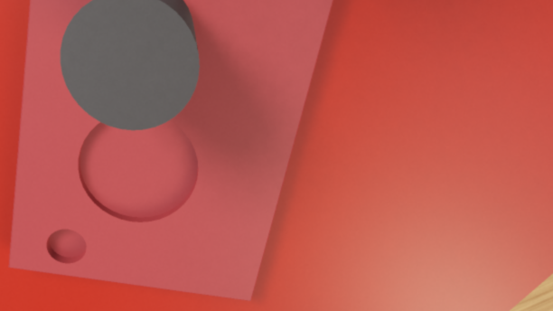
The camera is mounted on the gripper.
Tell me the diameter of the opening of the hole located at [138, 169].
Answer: around 4.9cm
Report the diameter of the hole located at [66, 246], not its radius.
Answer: around 1.7cm
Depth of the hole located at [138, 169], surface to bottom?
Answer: around 0.5cm
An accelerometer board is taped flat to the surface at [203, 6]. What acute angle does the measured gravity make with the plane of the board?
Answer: around 90°
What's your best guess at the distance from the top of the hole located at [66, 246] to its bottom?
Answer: around 0.6cm
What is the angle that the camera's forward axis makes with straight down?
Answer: around 21°
